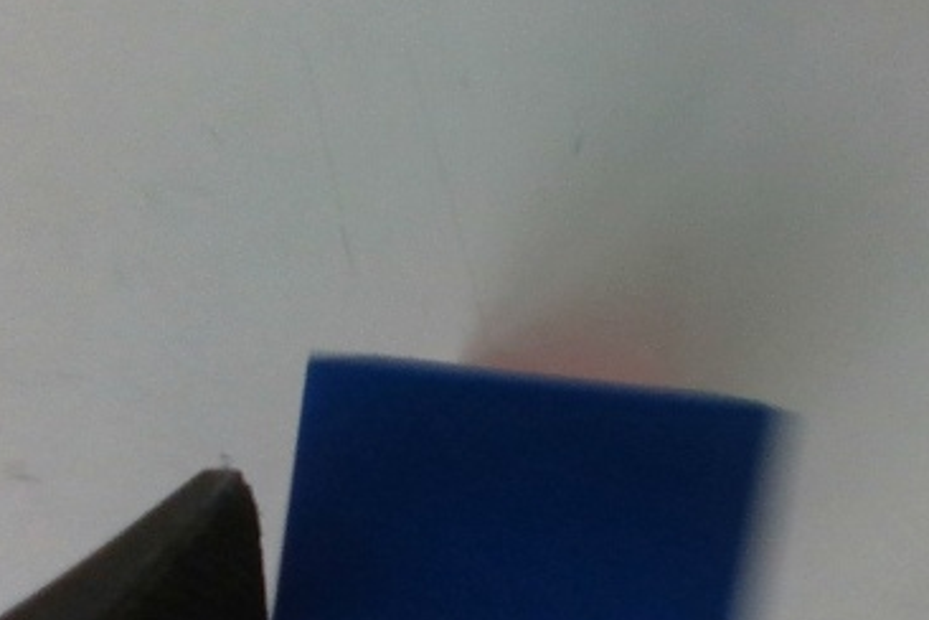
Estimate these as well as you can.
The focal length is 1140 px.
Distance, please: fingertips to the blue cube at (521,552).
1.8 centimetres
